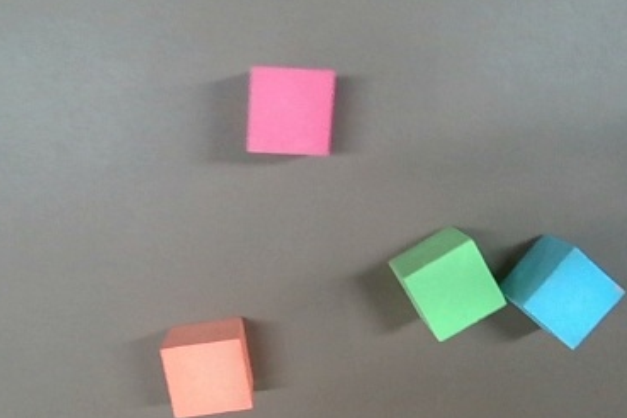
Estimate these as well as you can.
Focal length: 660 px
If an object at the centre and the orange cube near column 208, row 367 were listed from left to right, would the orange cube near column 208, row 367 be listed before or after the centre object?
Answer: before
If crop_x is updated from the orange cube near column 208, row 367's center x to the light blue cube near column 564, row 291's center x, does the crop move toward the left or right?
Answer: right
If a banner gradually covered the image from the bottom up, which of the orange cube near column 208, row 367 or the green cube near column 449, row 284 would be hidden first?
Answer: the orange cube
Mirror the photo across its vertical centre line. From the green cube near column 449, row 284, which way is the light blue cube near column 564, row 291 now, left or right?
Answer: left
